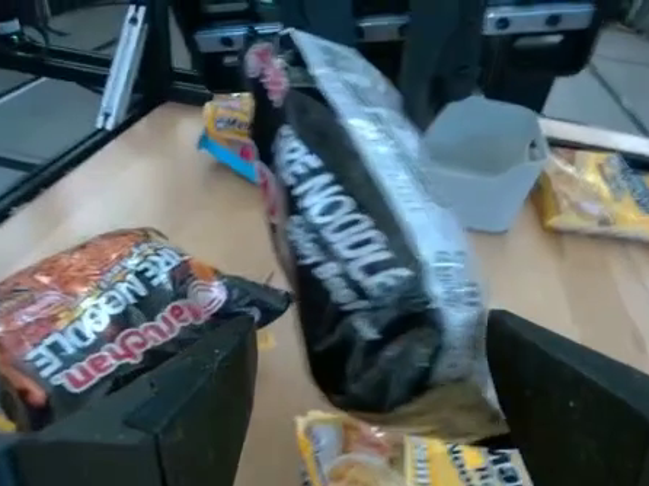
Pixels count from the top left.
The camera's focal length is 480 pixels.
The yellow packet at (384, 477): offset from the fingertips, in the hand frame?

right 0.7 inches; down 4.3 inches; forward 2.7 inches

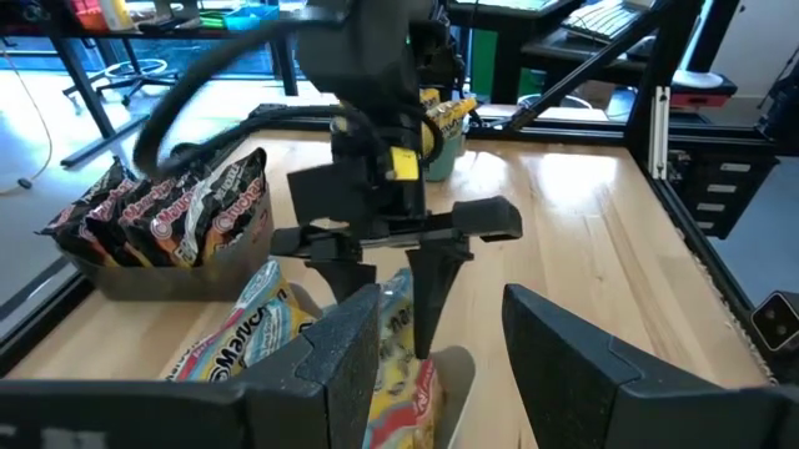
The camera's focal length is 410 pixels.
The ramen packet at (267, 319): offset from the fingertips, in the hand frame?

left 4.5 inches; down 4.6 inches; forward 6.7 inches

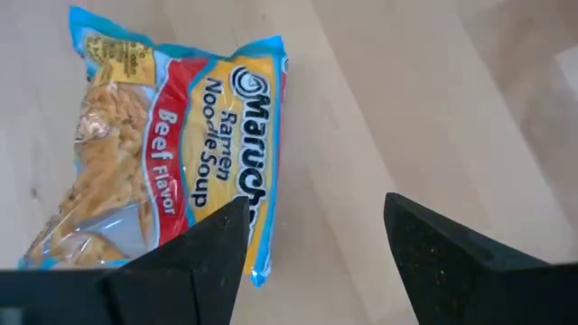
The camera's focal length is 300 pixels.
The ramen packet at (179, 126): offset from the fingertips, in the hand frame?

left 2.5 inches; up 0.9 inches; forward 1.7 inches

